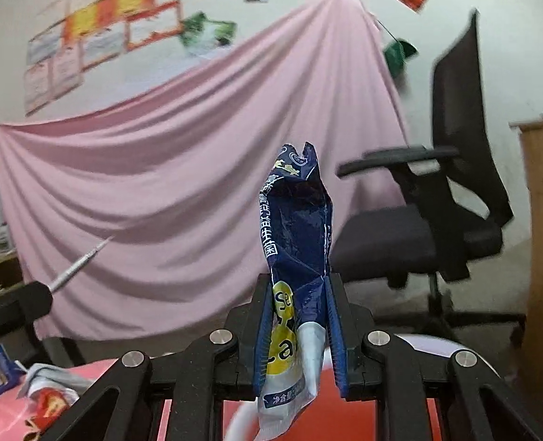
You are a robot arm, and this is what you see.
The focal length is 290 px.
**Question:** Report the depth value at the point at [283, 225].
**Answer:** Roughly 0.132 m

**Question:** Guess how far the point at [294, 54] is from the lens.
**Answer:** Roughly 1.023 m

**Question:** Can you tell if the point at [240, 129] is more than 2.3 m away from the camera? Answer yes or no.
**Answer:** No

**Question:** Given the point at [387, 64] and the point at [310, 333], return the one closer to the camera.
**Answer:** The point at [310, 333]

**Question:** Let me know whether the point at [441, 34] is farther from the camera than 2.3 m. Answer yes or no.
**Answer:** No

